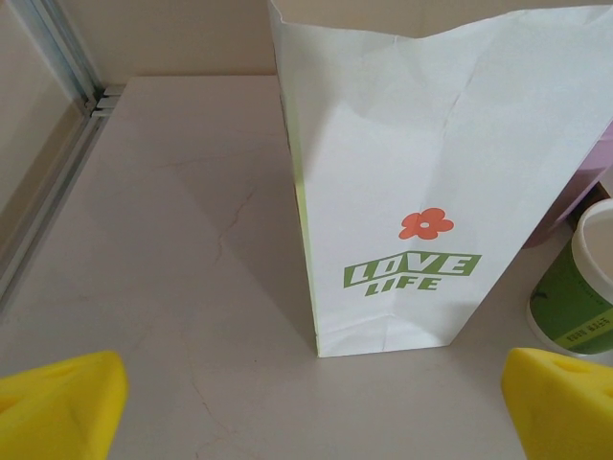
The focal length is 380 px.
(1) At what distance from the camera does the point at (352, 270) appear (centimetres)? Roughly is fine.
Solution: 20 centimetres
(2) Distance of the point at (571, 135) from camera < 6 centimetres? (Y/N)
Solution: N
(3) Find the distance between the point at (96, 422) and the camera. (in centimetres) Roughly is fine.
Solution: 8 centimetres
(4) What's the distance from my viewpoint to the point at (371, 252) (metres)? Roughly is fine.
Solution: 0.19 metres
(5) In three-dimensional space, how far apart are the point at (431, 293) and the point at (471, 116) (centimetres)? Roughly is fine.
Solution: 14 centimetres
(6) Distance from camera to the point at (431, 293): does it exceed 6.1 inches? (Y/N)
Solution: Y
